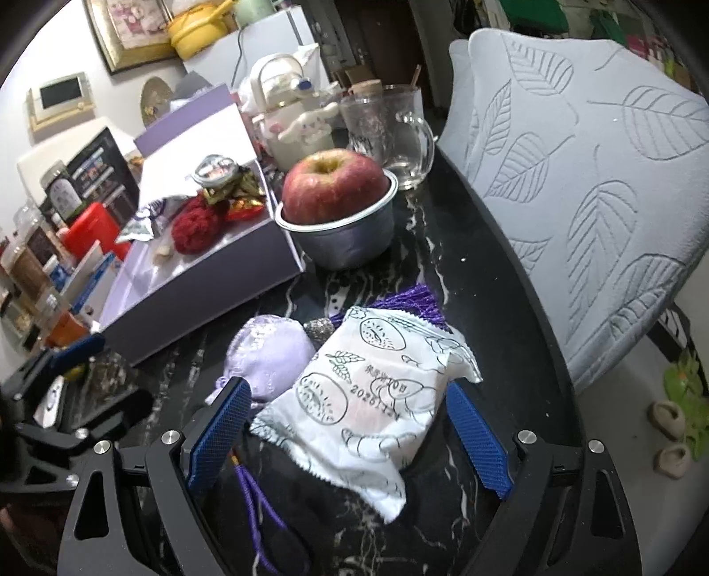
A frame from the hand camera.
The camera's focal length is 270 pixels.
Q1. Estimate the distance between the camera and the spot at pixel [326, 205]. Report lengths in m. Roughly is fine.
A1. Estimated at 0.16 metres.

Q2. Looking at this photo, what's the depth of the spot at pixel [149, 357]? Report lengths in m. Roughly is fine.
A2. About 0.22 metres.

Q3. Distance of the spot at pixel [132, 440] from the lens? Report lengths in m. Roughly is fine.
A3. Somewhere near 0.16 metres.

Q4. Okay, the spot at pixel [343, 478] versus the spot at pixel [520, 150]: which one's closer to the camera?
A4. The spot at pixel [343, 478] is closest.

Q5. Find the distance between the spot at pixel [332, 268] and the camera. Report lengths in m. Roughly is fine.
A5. About 0.21 metres from the camera.

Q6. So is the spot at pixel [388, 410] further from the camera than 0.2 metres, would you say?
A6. Nope

